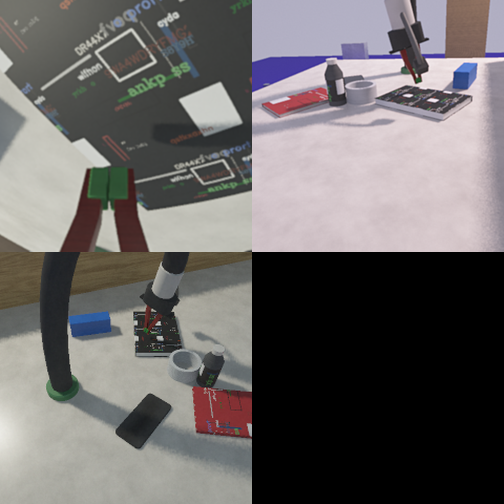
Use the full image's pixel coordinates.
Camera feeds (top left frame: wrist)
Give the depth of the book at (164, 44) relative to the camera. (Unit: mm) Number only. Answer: 93
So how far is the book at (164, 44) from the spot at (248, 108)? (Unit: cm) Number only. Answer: 4.6
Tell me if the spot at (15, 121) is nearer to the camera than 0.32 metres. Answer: Yes.
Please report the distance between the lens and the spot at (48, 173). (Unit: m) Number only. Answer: 0.227
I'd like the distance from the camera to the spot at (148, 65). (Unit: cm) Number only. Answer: 10.1
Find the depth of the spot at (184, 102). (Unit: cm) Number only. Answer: 10.9
